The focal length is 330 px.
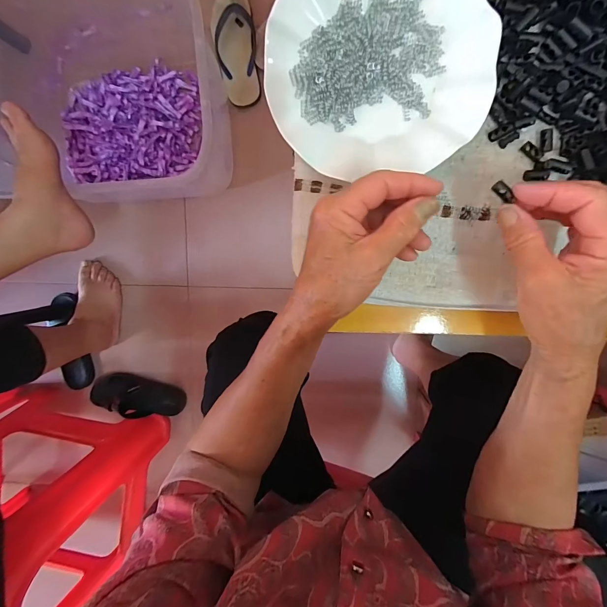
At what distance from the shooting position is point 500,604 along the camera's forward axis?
27.1 centimetres

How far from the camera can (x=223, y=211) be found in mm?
812

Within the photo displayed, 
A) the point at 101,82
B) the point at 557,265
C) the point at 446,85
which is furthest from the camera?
the point at 101,82

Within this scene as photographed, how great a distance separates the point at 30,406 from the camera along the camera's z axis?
85.6 cm

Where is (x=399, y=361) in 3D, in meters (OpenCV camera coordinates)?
(0.232, 0.139, 0.789)

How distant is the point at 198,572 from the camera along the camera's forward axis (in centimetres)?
22.4

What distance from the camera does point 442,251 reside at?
0.31 meters

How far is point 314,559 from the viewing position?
0.938ft

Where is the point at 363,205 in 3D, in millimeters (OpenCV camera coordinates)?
(41, -68, 227)

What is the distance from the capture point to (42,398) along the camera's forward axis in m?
0.89

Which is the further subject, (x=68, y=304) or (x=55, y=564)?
(x=68, y=304)

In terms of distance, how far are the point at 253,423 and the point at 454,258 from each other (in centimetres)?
24.3

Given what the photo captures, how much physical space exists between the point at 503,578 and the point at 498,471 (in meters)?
0.09

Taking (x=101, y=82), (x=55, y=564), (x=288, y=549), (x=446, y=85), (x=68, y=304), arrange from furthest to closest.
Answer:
1. (x=68, y=304)
2. (x=101, y=82)
3. (x=55, y=564)
4. (x=446, y=85)
5. (x=288, y=549)

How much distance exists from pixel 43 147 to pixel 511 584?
0.78 meters

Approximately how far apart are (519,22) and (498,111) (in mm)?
64

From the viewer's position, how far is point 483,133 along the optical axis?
0.29 metres

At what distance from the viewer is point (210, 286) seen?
857 millimetres

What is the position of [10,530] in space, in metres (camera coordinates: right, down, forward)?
(-0.486, 0.376, 0.544)

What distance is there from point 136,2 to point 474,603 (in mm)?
1133

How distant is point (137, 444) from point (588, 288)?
2.886 ft

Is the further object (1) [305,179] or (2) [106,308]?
(2) [106,308]

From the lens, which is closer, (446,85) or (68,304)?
(446,85)
